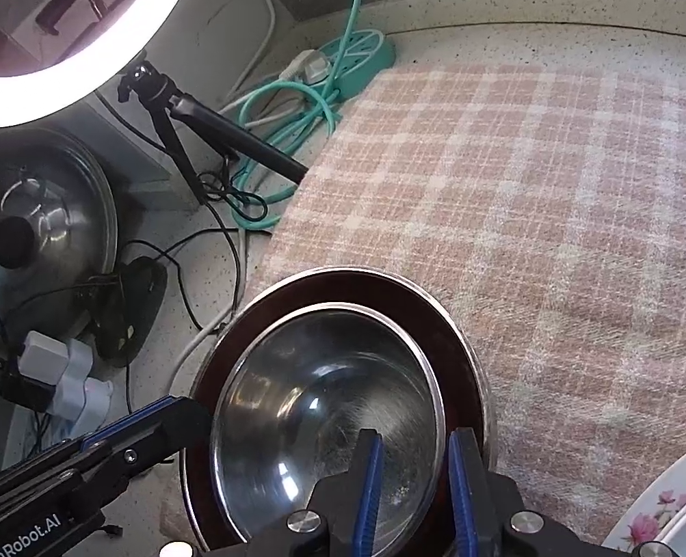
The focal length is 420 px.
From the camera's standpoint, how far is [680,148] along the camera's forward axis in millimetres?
189

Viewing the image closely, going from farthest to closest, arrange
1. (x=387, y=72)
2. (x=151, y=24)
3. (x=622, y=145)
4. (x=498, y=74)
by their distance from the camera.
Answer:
(x=387, y=72) → (x=498, y=74) → (x=151, y=24) → (x=622, y=145)

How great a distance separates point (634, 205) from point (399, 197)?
0.15 m

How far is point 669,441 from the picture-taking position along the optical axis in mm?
133

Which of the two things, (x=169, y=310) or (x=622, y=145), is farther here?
(x=169, y=310)

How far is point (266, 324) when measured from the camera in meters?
0.19

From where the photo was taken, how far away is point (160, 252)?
485 millimetres

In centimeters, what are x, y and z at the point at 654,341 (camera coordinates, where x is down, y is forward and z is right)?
(2.6, 15.6, 14.4)

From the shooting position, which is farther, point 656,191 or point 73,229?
point 73,229

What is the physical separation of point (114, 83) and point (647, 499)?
53.7cm

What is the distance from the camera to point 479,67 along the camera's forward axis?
1.019 ft

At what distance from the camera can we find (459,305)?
0.717ft

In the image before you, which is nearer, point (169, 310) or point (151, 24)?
point (151, 24)

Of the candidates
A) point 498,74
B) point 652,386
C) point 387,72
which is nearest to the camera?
point 652,386

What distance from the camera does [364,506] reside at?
78 millimetres

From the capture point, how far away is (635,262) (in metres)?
0.18

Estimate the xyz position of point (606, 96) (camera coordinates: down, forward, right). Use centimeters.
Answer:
(-13.8, 23.7, 17.7)

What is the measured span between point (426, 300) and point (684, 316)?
0.13 m

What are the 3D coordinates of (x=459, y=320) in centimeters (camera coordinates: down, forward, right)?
(2.2, 21.5, 6.1)

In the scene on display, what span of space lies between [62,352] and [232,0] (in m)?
0.46

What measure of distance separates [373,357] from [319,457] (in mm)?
55

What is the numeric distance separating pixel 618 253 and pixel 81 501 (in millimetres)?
251

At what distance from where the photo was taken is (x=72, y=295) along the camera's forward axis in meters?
0.48
